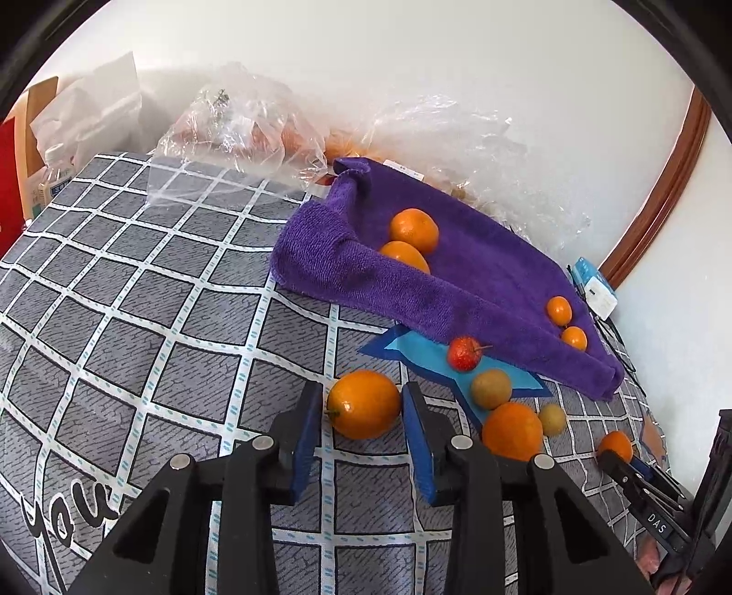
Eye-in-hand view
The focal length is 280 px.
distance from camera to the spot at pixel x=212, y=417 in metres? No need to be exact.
0.10

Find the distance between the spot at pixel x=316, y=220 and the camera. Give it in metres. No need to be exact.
0.15

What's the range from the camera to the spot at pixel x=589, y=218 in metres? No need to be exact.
0.34

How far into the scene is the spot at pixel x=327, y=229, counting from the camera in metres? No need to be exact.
0.15

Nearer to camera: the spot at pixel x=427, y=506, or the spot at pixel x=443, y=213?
spot at pixel x=427, y=506

